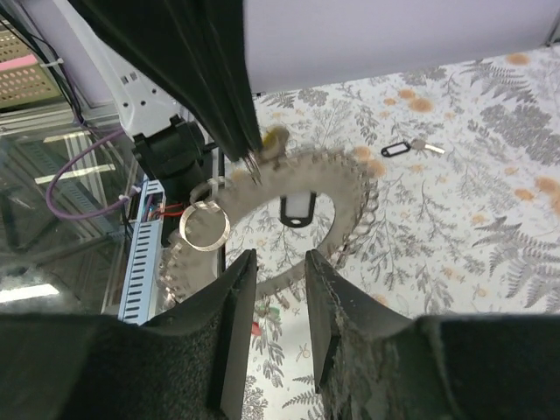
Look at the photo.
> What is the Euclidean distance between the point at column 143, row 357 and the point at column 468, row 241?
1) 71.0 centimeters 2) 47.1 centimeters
2) 47.1 centimeters
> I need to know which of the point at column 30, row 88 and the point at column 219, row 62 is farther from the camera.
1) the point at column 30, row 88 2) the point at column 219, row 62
1) the point at column 30, row 88
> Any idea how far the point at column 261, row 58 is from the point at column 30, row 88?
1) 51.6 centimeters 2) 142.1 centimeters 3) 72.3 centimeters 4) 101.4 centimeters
1) 51.6 centimeters
